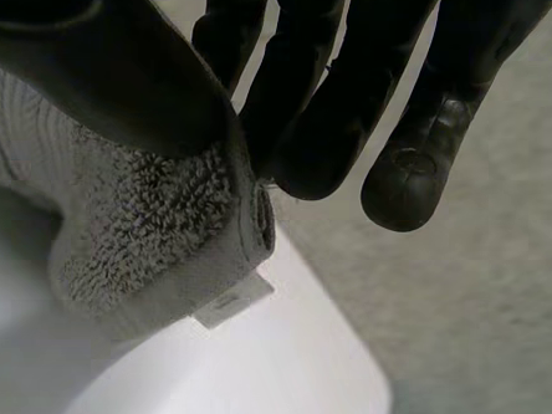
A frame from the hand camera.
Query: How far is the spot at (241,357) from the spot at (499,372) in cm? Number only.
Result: 43.4
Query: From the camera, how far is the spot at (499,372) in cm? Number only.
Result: 72.4
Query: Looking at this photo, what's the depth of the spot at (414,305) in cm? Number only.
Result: 74.4
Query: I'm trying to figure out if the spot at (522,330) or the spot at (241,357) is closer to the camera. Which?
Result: spot at (241,357)
